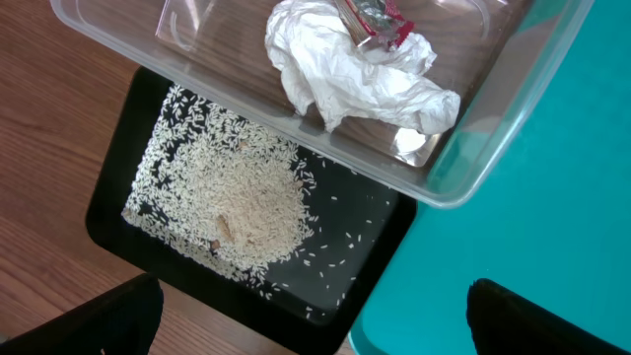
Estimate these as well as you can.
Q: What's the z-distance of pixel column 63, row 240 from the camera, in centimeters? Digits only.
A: 35.8
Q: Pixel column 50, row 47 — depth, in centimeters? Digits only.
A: 32.9
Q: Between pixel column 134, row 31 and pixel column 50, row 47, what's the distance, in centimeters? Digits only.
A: 11.4
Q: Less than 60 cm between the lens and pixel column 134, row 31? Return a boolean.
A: true
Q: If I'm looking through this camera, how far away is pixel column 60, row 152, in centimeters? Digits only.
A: 34.4
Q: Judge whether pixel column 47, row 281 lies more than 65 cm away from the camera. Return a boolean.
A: false
